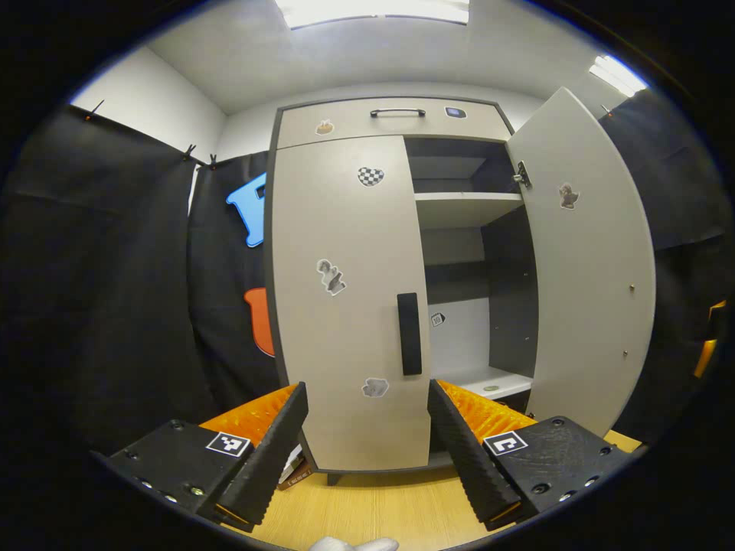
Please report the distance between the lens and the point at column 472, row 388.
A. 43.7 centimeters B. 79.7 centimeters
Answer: A
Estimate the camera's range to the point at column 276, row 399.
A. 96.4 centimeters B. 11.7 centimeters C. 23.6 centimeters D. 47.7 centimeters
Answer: B
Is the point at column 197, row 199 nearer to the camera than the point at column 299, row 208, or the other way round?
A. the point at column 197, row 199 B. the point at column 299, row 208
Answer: B
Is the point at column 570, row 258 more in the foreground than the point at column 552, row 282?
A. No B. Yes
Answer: B
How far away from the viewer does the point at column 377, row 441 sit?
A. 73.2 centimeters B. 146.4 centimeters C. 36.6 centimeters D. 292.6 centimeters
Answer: C
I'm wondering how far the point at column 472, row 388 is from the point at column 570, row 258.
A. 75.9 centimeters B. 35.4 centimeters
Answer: B
